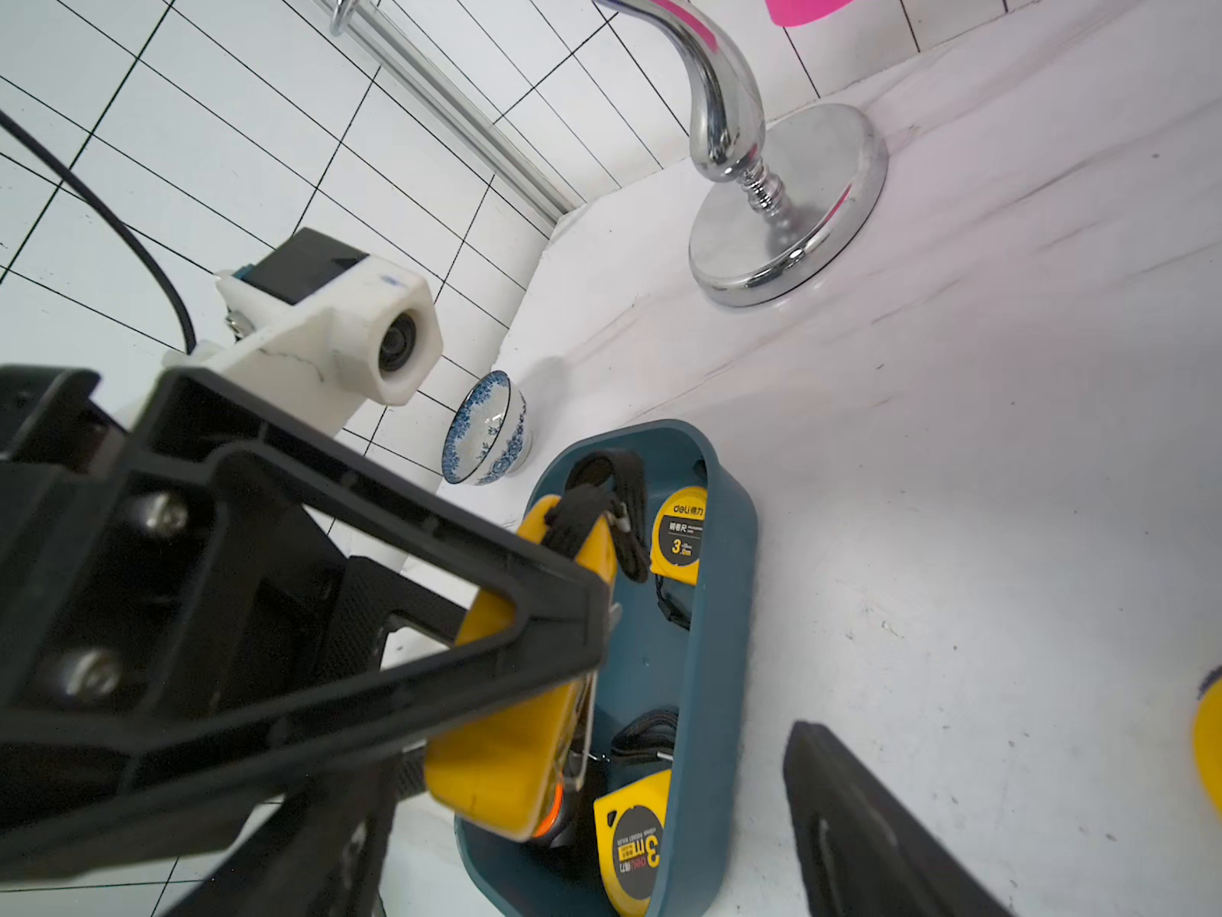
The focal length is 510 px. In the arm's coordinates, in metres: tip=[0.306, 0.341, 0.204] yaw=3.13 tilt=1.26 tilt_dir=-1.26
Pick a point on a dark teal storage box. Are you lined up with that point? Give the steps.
Dark teal storage box: pixel (669, 666)
Going straight down, the gripper lands at: (929, 831)
Offset right in the picture ≈ -0.115 m
Offset up in the picture ≈ 0.083 m
Picture right, in the arm's axes = (cos(yaw), sin(yaw)) = (cos(3.13), sin(3.13)) = (-1.000, 0.012)
Picture up, in the arm's axes = (-sin(yaw), cos(yaw)) = (-0.012, -1.000)
Move = offset right × picture right + offset up × picture up = -0.115 × (-1.000, 0.012) + 0.083 × (-0.012, -1.000) = (0.114, -0.084) m
Goal = tip + move = (0.306, 0.341) + (0.114, -0.084) = (0.420, 0.257) m
Distance to move = √(0.114² + (-0.084)²) = 0.142 m
Lined up (within 0.02 m)? 0.142 ≥ 0.02, so no
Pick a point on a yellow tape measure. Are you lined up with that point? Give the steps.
Yellow tape measure: pixel (680, 517)
Going straight down, the gripper lands at: (929, 831)
Offset right in the picture ≈ -0.077 m
Offset up in the picture ≈ 0.151 m
Picture right, in the arm's axes = (cos(yaw), sin(yaw)) = (cos(3.13), sin(3.13)) = (-1.000, 0.012)
Picture up, in the arm's axes = (-sin(yaw), cos(yaw)) = (-0.012, -1.000)
Move = offset right × picture right + offset up × picture up = -0.077 × (-1.000, 0.012) + 0.151 × (-0.012, -1.000) = (0.075, -0.152) m
Goal = tip + move = (0.306, 0.341) + (0.075, -0.152) = (0.381, 0.189) m
Distance to move = √(0.075² + (-0.152)²) = 0.169 m
Lined up (within 0.02 m)? 0.169 ≥ 0.02, so no
